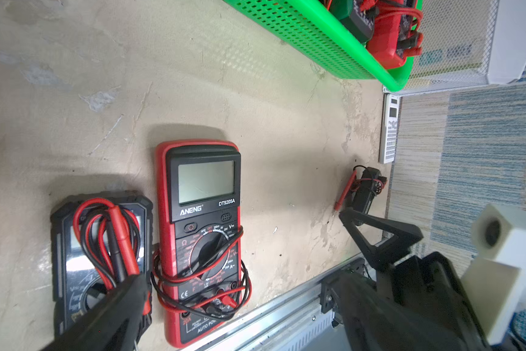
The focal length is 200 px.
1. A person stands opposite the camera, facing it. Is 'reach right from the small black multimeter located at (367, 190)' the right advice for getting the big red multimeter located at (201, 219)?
Yes
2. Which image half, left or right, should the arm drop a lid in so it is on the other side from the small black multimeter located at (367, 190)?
Left
